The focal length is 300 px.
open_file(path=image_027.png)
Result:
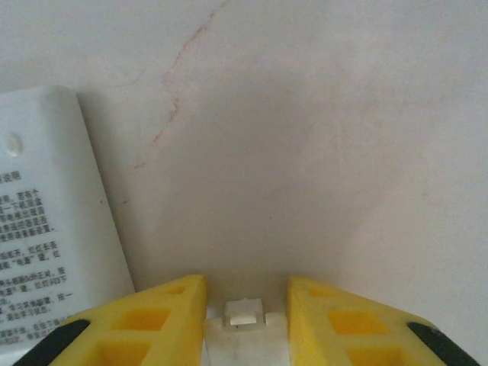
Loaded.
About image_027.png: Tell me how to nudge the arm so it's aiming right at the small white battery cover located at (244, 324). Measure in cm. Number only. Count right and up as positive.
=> (-0.1, -0.4)
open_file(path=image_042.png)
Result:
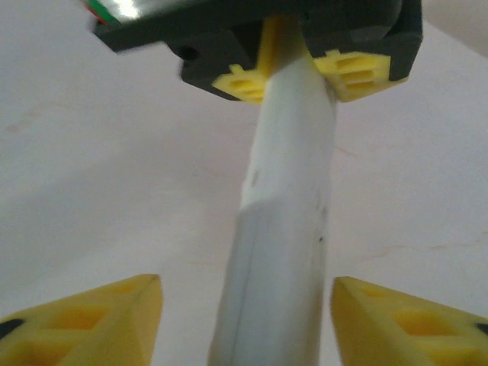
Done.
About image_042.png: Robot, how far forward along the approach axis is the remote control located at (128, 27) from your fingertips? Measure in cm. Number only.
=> 1.0
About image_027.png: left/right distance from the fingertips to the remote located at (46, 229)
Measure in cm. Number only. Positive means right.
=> -4.9
